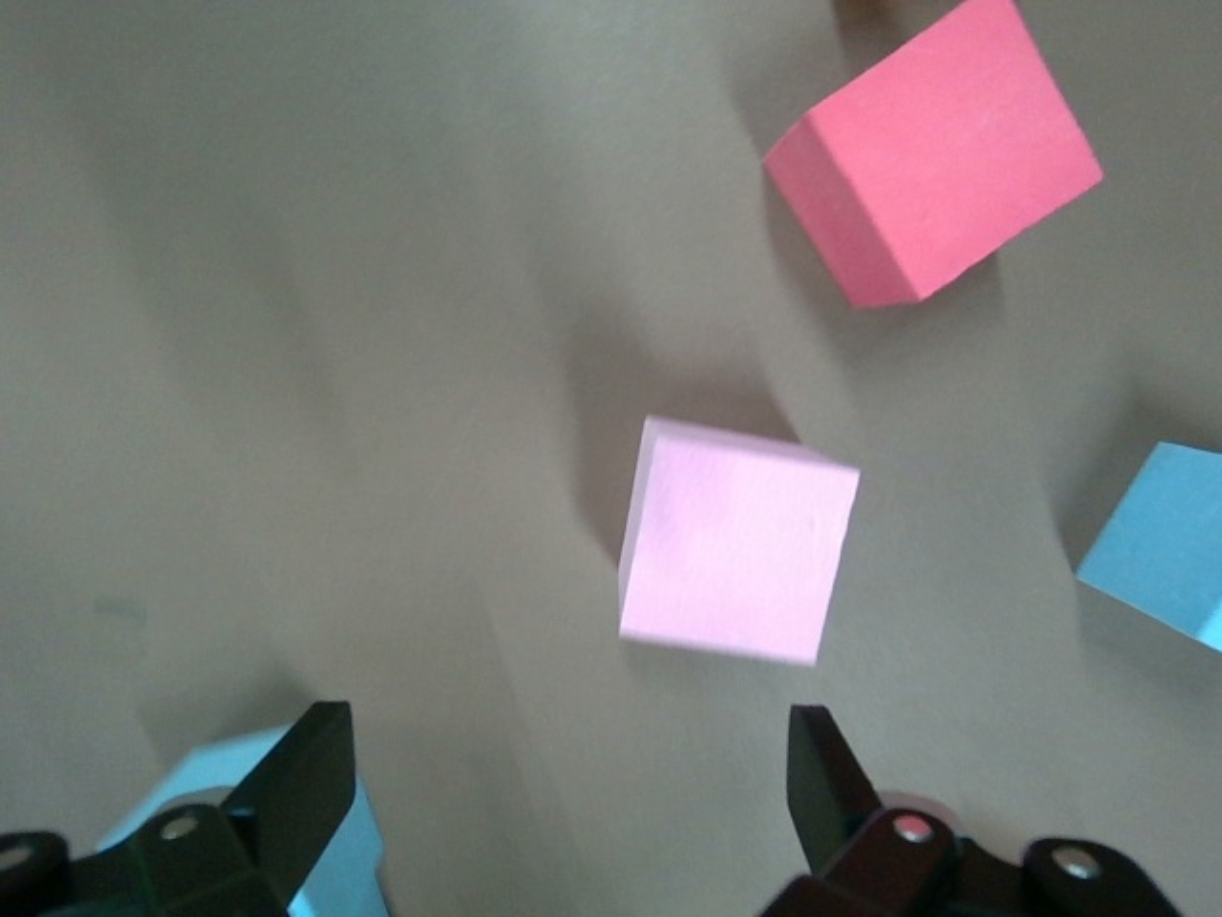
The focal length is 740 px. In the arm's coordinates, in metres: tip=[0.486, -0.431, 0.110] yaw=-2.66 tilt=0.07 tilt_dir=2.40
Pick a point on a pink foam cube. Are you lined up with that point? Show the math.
Pink foam cube: pixel (739, 537)
Where the gripper would land: (582, 584)
Error right in the picture ≈ 0.048 m
Error up in the picture ≈ 0.033 m
Picture right, in the arm's axes = (cos(yaw), sin(yaw)) = (cos(-2.66), sin(-2.66)) = (-0.886, -0.463)
Picture up, in the arm's axes = (-sin(yaw), cos(yaw)) = (0.463, -0.886)
Move = error right · picture right + error up · picture up = 0.048 · (-0.886, -0.463) + 0.033 · (0.463, -0.886) = (-0.027, -0.051) m
New position = tip + move = (0.486, -0.431) + (-0.027, -0.051) = (0.459, -0.482) m
Length of the move = √((-0.027)² + (-0.051)²) = 0.058 m
Lined up (within 0.02 m)? 0.058 ≥ 0.02, so no
